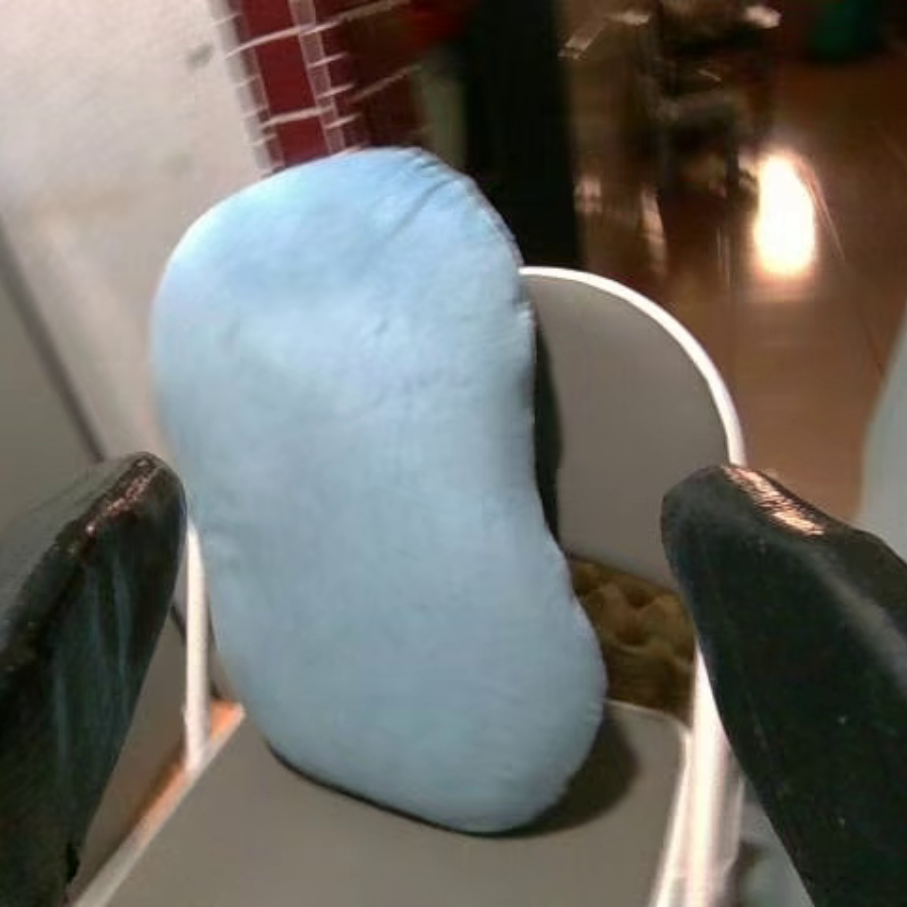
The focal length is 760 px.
* **estimated 3D distance, the pale blue cushion to the white chair:** 16.8 centimetres.
* **sensor-to-red tiled pillar distance:** 51.7 centimetres.
* **the pale blue cushion span:** 45.5 centimetres.
* **range to the white chair:** 47.3 centimetres.
